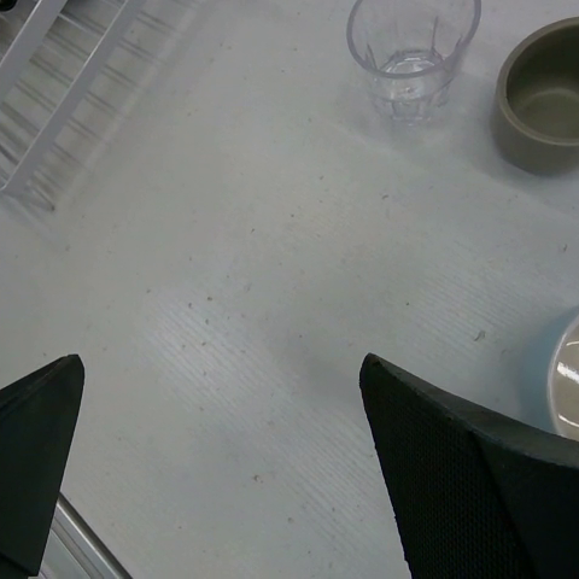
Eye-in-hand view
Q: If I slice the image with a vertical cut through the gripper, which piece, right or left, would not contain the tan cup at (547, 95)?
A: Left.
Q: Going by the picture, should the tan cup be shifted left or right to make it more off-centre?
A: Right.
